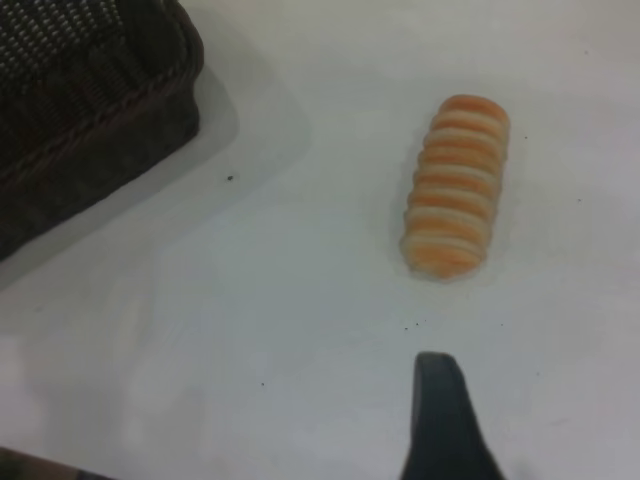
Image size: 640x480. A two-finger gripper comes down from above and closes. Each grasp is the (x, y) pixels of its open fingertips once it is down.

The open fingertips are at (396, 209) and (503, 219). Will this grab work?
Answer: Yes

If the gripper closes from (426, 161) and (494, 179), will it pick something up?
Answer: No

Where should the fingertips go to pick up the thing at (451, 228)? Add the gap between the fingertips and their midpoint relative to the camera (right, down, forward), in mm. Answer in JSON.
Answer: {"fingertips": [[399, 179], [512, 201]], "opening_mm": 86, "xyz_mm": [107, -42, 468]}

